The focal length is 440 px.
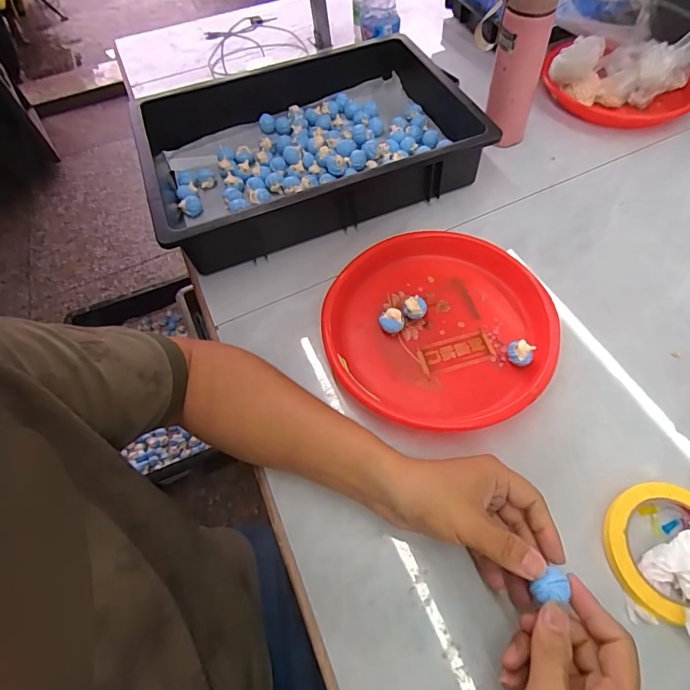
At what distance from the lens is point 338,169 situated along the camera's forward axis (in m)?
0.606

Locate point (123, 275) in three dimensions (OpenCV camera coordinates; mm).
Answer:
(-744, -249, 1541)

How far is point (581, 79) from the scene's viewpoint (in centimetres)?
64.5

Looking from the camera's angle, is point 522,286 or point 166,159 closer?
point 522,286

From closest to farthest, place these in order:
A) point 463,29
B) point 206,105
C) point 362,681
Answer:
point 362,681 → point 206,105 → point 463,29

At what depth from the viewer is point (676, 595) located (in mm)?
366

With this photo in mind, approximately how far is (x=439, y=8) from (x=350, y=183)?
2.159ft

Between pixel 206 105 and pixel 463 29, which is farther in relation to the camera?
pixel 463 29

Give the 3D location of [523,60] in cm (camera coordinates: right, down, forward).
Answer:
(23.8, -37.9, 52.9)

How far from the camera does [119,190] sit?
1.746 metres

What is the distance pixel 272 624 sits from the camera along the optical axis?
544 mm

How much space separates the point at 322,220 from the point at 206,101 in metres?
0.286

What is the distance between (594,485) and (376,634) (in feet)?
0.771

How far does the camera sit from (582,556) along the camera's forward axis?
0.393 meters

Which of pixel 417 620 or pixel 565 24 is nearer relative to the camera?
pixel 417 620

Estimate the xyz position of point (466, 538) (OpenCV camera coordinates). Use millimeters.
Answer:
(93, 142, 344)

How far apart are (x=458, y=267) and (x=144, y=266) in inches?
52.18

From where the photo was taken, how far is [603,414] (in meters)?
0.450

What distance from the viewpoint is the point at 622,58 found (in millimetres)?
684

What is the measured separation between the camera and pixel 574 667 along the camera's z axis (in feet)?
1.070

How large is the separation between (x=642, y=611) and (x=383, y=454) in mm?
245

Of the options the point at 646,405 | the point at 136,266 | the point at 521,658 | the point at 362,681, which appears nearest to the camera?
the point at 521,658

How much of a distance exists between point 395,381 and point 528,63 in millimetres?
454
